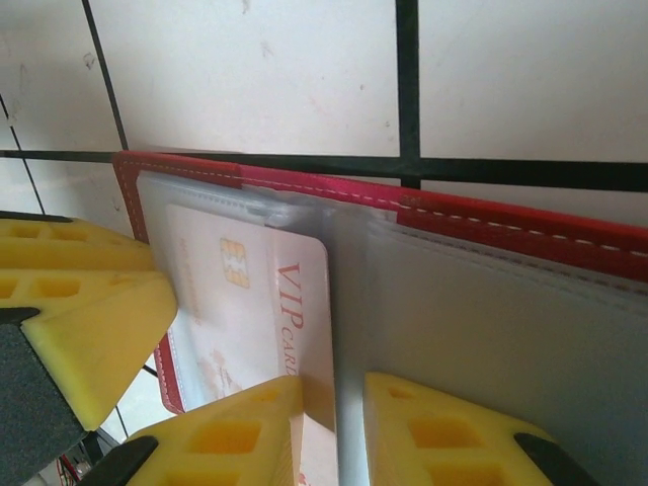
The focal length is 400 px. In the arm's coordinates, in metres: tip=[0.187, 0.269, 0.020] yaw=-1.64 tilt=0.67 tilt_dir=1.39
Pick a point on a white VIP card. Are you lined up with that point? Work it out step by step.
White VIP card: pixel (250, 280)
Where the gripper would land if lowered straight down: (332, 394)
Gap right in the image ≈ -0.022 m
Gap up in the image ≈ 0.024 m
Image right, in the arm's axes = (cos(yaw), sin(yaw)) = (cos(-1.64), sin(-1.64)) = (-0.069, -0.998)
Image up, in the arm's axes = (-sin(yaw), cos(yaw)) = (0.998, -0.069)
Move = gap right · image right + gap up · image up = -0.022 · (-0.069, -0.998) + 0.024 · (0.998, -0.069) = (0.025, 0.020) m
New position = tip + move = (0.187, 0.269) + (0.025, 0.020) = (0.212, 0.289) m
Distance to move = √(0.025² + 0.020²) = 0.032 m
Lined up (within 0.02 m)? 0.032 ≥ 0.02, so no
